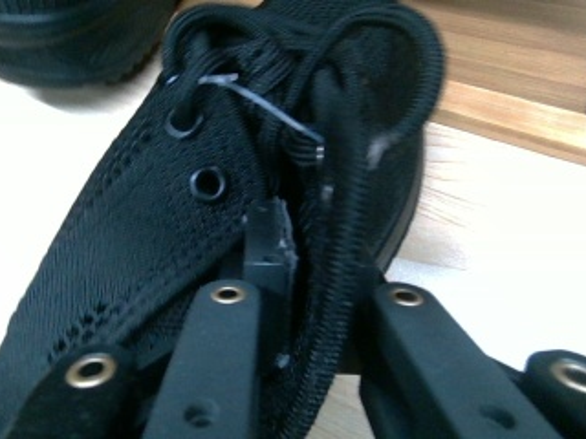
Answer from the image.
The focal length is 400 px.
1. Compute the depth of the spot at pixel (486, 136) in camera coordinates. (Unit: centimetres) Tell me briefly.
I'd say 19.1 cm.
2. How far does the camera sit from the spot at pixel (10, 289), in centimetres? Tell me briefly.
The camera is 16.5 cm from the spot at pixel (10, 289).
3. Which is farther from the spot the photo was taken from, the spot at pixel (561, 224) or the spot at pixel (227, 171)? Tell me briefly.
The spot at pixel (561, 224) is more distant.
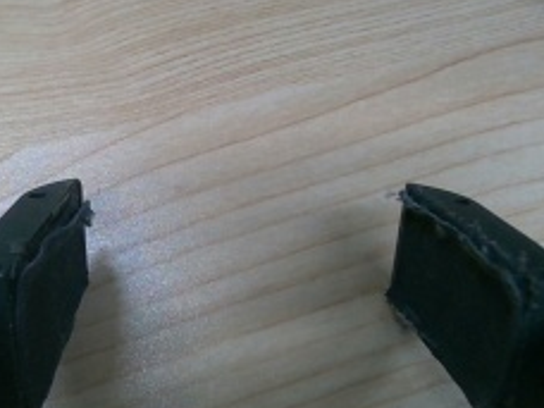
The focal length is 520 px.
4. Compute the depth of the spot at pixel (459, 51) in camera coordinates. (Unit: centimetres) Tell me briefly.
I'd say 15.0 cm.
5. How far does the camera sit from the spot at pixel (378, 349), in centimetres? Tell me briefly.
The camera is 10.7 cm from the spot at pixel (378, 349).
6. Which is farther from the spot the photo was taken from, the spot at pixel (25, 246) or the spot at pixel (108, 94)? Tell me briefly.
The spot at pixel (108, 94) is more distant.
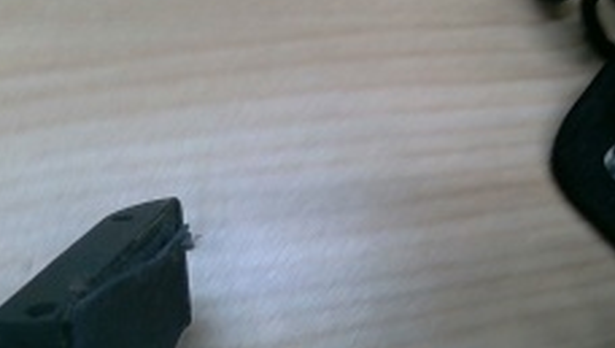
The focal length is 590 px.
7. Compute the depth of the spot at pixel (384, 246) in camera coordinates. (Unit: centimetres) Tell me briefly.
I'd say 12.1 cm.
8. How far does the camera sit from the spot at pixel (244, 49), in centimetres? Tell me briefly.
The camera is 14.5 cm from the spot at pixel (244, 49).
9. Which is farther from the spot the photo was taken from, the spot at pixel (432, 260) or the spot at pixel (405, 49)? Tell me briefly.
The spot at pixel (405, 49) is more distant.
